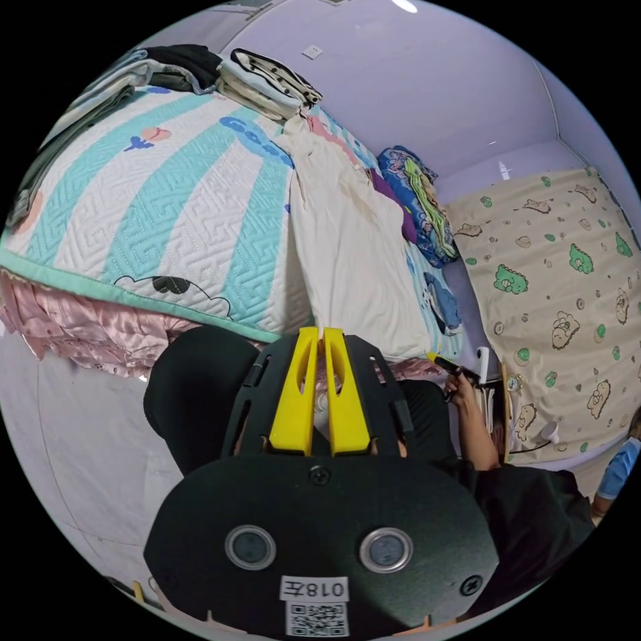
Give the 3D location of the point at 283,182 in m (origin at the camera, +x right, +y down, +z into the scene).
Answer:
(-0.100, -0.363, 0.425)

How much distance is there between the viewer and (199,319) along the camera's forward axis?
0.27 meters

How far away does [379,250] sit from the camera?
29.09 inches

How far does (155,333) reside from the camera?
0.26 m

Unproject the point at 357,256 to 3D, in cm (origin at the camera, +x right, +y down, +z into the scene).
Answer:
(11.8, -20.5, 58.3)

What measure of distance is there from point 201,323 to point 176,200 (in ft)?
0.66

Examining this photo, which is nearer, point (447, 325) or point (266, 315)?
point (266, 315)

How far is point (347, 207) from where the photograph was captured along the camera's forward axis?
65.6 cm

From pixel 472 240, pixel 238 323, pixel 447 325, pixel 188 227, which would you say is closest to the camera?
pixel 188 227

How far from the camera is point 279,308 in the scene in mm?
344

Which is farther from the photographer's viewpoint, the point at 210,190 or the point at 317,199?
the point at 317,199

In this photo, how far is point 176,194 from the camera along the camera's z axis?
0.21m

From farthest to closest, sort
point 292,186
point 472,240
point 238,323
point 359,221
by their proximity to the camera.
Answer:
point 472,240 → point 359,221 → point 292,186 → point 238,323

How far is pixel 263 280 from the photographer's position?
0.32 metres

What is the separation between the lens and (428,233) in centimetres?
132.2

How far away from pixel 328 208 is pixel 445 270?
5.915 feet

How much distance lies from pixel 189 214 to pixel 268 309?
8.14 inches

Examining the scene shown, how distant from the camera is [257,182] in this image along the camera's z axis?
14.00 inches

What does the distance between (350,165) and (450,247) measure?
53.31 inches

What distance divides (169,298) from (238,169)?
0.32 metres

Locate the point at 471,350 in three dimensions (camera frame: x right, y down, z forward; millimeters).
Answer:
(1423, 270, 1443)

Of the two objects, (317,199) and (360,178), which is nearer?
(317,199)

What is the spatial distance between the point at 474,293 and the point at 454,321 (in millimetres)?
529
